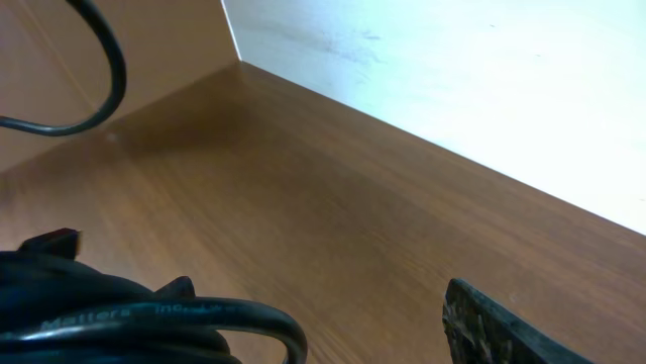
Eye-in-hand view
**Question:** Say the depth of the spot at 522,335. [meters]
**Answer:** Roughly 0.06 m from the viewpoint.

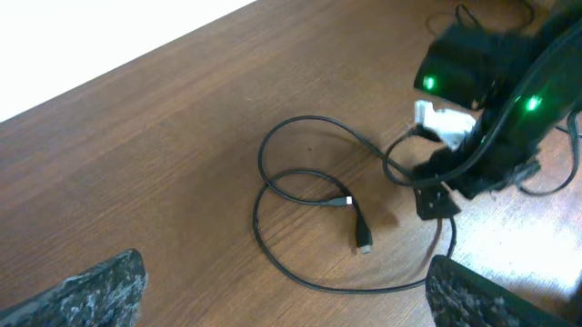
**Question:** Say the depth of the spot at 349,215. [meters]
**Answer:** Roughly 0.42 m from the viewpoint.

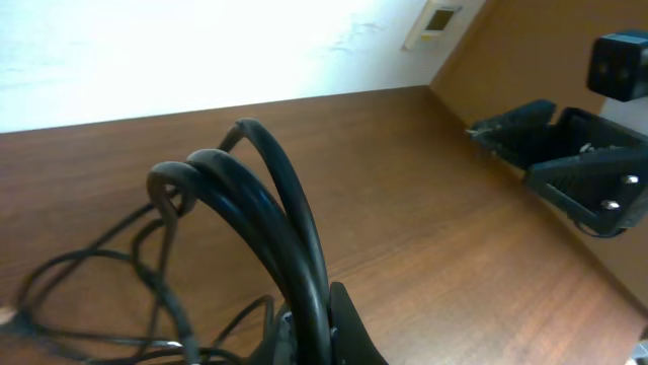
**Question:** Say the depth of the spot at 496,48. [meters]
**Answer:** Roughly 0.89 m from the viewpoint.

